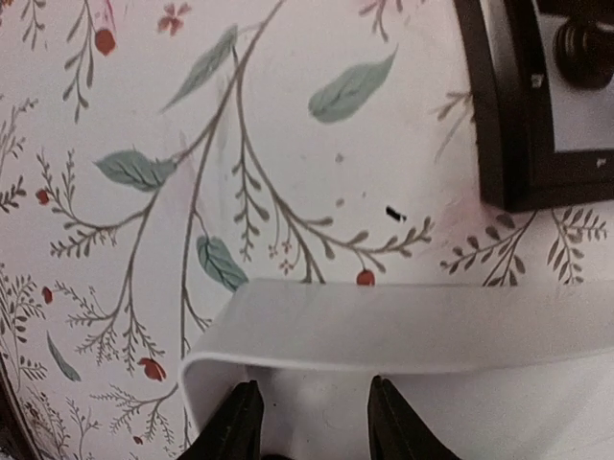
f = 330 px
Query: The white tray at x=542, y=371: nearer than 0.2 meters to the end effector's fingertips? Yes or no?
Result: yes
